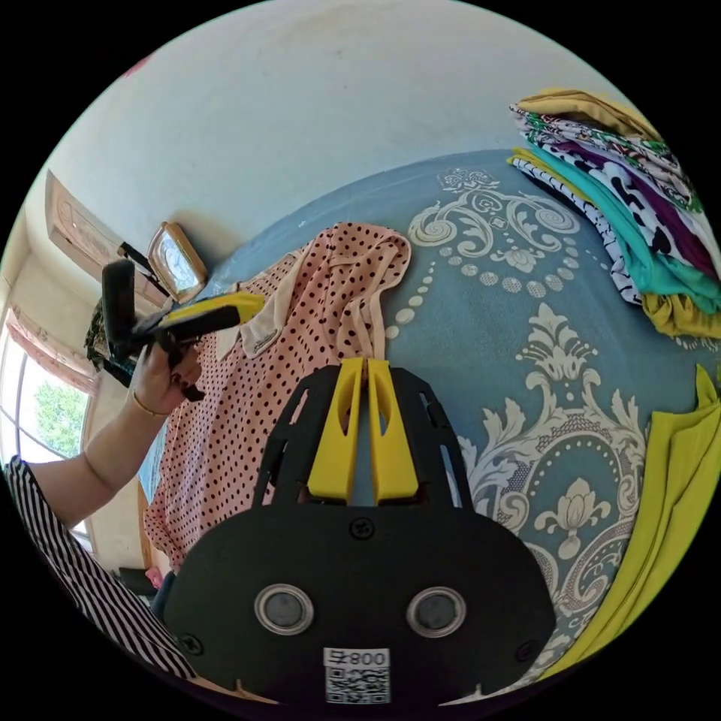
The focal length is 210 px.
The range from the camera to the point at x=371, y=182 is 37.4 centimeters.
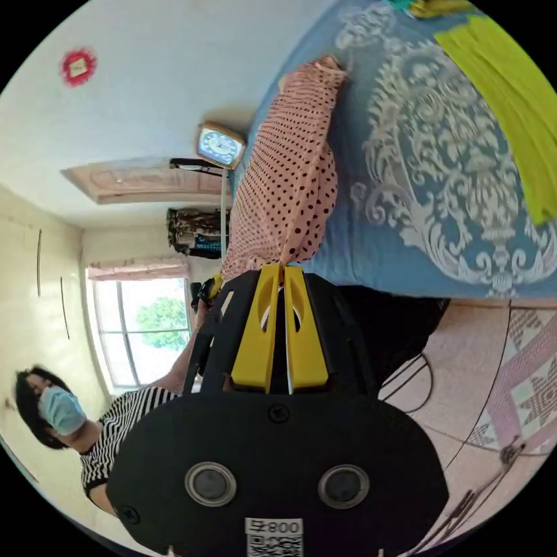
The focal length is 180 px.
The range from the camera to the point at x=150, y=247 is 267.6 centimeters.
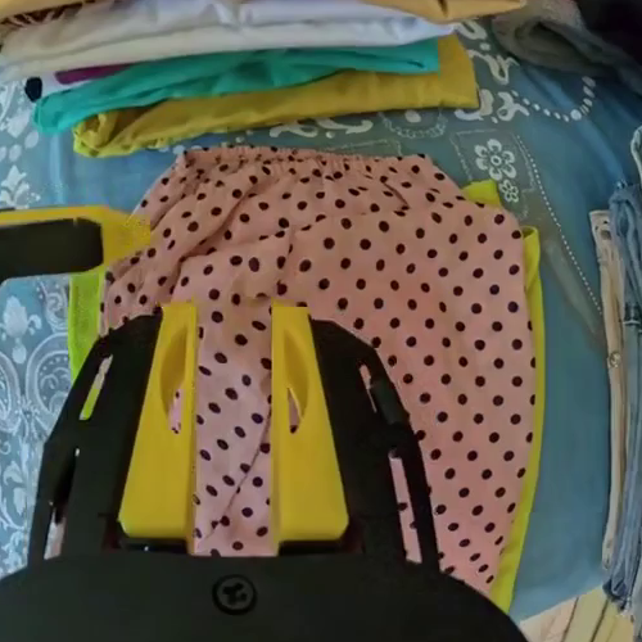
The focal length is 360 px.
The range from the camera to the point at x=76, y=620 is 3.3 centimeters.
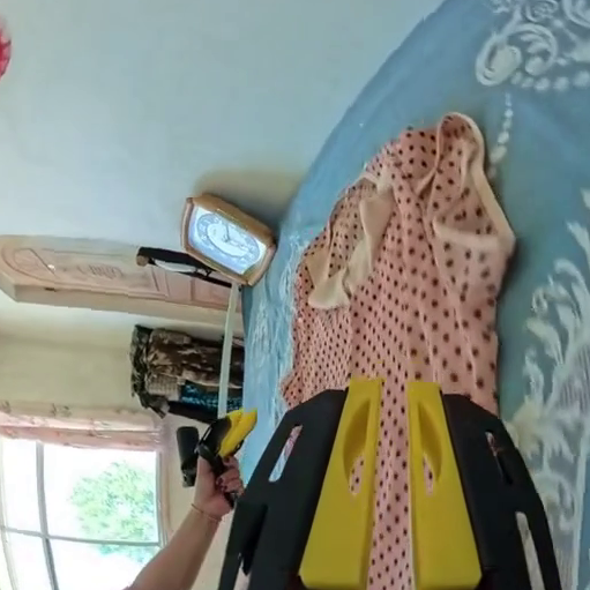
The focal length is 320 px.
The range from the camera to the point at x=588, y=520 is 9.4 centimeters.
